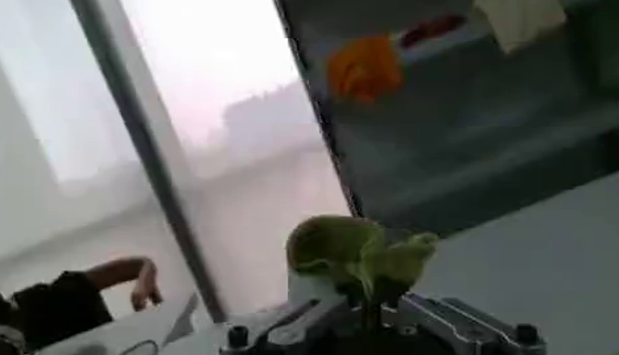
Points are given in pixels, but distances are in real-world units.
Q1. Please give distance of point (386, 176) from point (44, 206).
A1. 1.42 m.

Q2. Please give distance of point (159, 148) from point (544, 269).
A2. 1.60 m.

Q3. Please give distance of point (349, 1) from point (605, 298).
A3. 1.33 m.

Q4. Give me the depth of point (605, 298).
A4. 0.37 m.

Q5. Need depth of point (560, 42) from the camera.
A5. 1.47 m.

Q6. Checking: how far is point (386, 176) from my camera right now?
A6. 1.45 m.

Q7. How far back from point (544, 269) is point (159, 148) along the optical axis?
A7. 1.34 m.

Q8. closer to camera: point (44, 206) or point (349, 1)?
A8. Point (349, 1).

